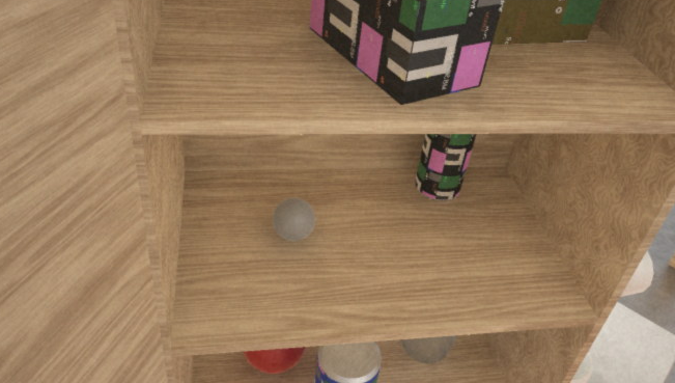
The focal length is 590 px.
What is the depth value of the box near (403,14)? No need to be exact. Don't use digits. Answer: three hundred fifty-seven millimetres
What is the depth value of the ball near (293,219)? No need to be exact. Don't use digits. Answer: five hundred sixty-two millimetres
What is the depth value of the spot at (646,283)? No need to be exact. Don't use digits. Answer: six hundred thirty-seven millimetres
